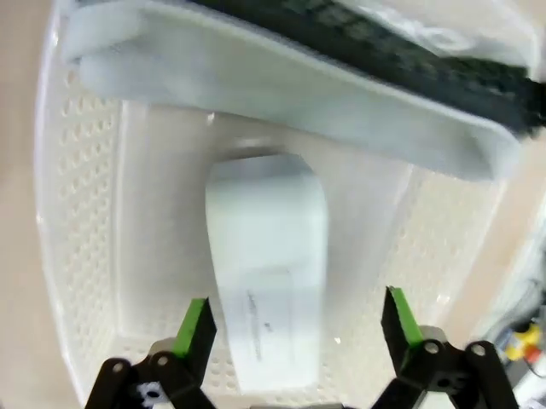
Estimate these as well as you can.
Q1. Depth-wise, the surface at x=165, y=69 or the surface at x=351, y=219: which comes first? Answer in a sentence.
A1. Out of the surface at x=165, y=69 and the surface at x=351, y=219, closest to the camera is the surface at x=165, y=69.

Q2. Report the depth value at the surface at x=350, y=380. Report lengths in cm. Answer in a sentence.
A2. The z-distance from the camera to the surface at x=350, y=380 is 22.2 centimetres.

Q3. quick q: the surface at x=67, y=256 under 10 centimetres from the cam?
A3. No.

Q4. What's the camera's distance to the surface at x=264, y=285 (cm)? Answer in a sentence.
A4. The surface at x=264, y=285 sits 13.5 centimetres from the camera.

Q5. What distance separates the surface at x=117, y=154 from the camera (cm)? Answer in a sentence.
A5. In this image, the depth of the surface at x=117, y=154 is roughly 16.7 centimetres.

